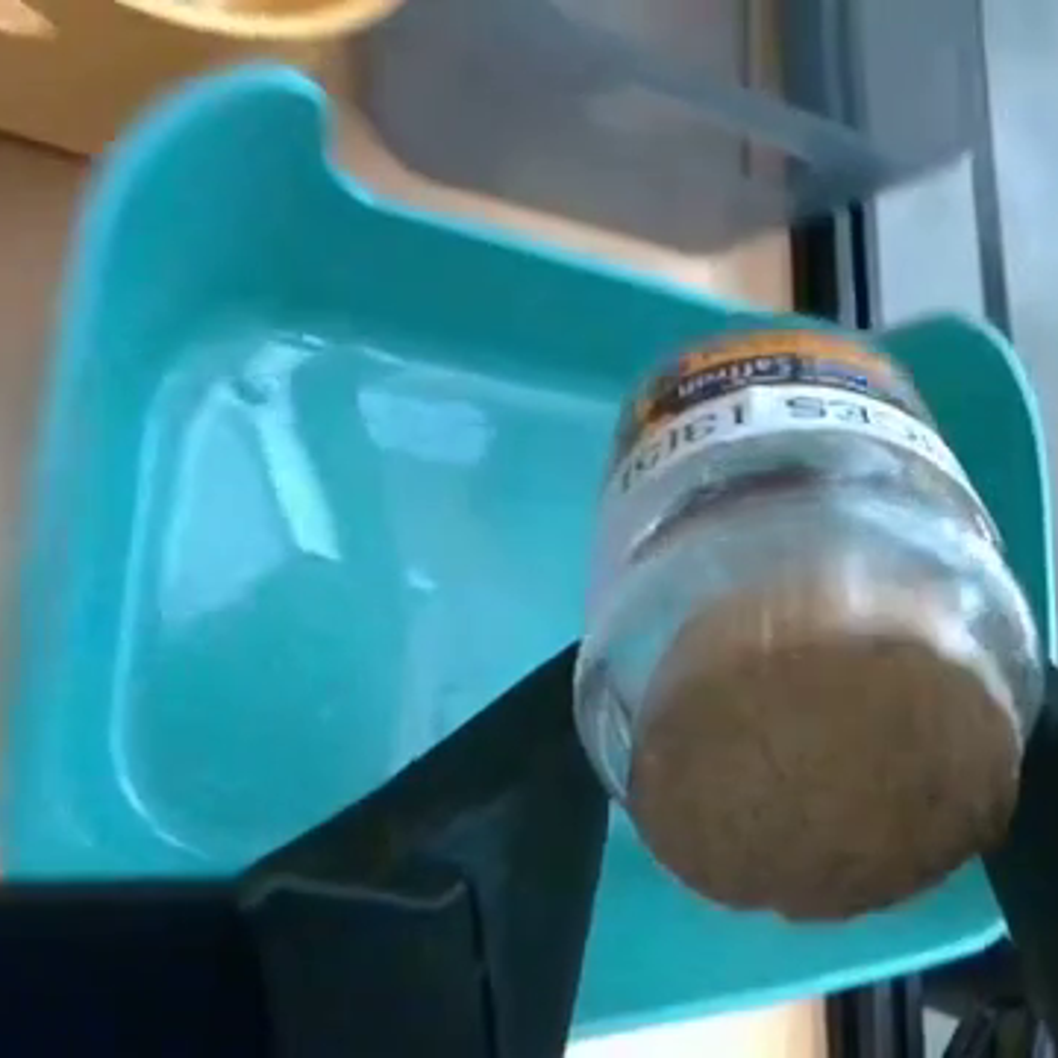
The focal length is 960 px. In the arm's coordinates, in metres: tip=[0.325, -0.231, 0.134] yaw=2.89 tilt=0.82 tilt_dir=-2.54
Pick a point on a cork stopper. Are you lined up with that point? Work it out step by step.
Cork stopper: pixel (827, 747)
Where the gripper would land, going straight down: (373, 720)
Offset right in the picture: about -0.020 m, after correcting for the viewing angle (in raw pixels, the point is right of the landing spot)
Offset up in the picture: about -0.006 m
Picture right, in the arm's axes = (cos(yaw), sin(yaw)) = (cos(2.89), sin(2.89)) = (-0.969, 0.249)
Picture up, in the arm's axes = (-sin(yaw), cos(yaw)) = (-0.249, -0.969)
Move = offset right * picture right + offset up * picture up = -0.020 * (-0.969, 0.249) + (-0.006) * (-0.249, -0.969) = (0.021, 0.001) m
New position = tip + move = (0.325, -0.231) + (0.021, 0.001) = (0.346, -0.230) m
Length of the move = sqrt(0.021^2 + 0.001^2) = 0.021 m
Lined up (within 0.02 m)? 0.021 >= 0.02, so no
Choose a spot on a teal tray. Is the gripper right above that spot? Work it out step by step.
Teal tray: pixel (348, 365)
Where the gripper would land, going straight down: (373, 720)
Offset right in the picture: about -0.012 m
Offset up in the picture: about 0.083 m
Picture right, in the arm's axes = (cos(yaw), sin(yaw)) = (cos(2.89), sin(2.89)) = (-0.969, 0.249)
Picture up, in the arm's axes = (-sin(yaw), cos(yaw)) = (-0.249, -0.969)
Move = offset right * picture right + offset up * picture up = -0.012 * (-0.969, 0.249) + 0.083 * (-0.249, -0.969) = (-0.009, -0.083) m
New position = tip + move = (0.325, -0.231) + (-0.009, -0.083) = (0.316, -0.314) m
Length of the move = sqrt((-0.009)^2 + (-0.083)^2) = 0.083 m
Lined up (within 0.02 m)? 0.083 >= 0.02, so no
